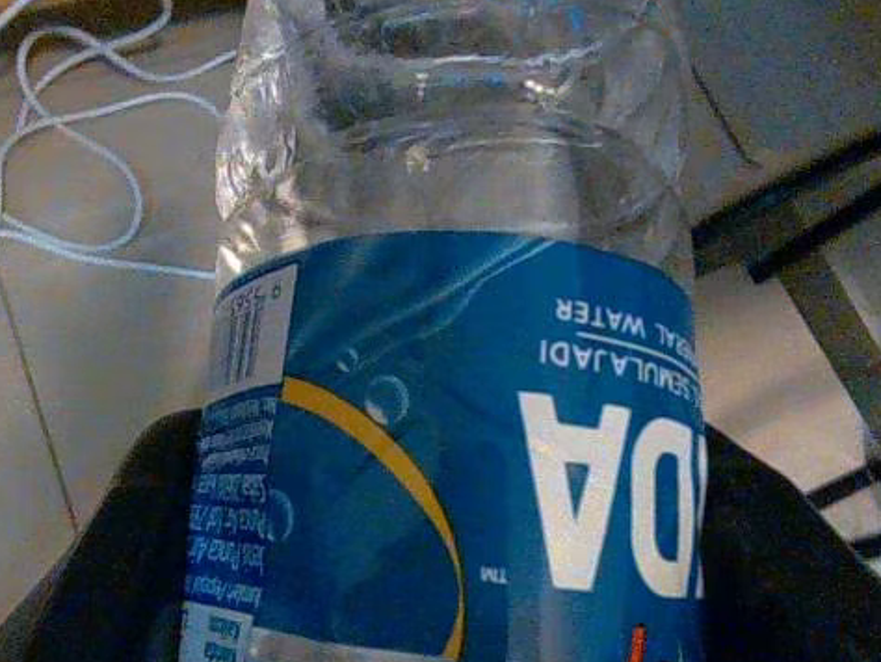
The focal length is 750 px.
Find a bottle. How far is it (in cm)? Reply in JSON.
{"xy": [441, 627], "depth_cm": 5.8}
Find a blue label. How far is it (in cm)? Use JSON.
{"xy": [458, 417], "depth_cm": 6.0}
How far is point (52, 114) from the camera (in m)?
0.70
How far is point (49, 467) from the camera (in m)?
0.62
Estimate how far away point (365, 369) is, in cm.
6.3
